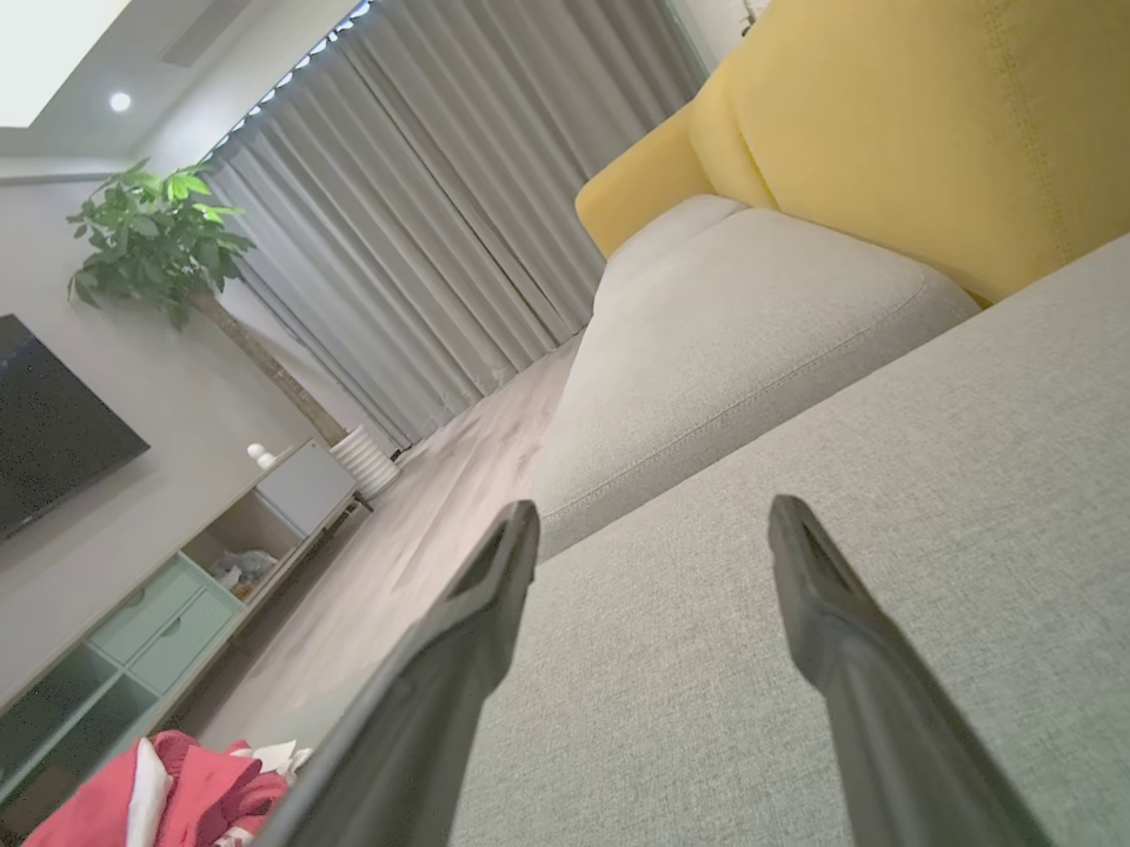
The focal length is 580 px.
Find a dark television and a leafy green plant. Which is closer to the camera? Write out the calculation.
Dark television: at (10, 437), depth ≈ 199.2 cm
Leafy green plant: at (166, 257), depth ≈ 267.4 cm
Depths: 199.2 < 267.4
Closer: dark television
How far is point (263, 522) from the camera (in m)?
2.54
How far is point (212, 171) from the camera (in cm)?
327.2
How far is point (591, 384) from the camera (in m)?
0.92
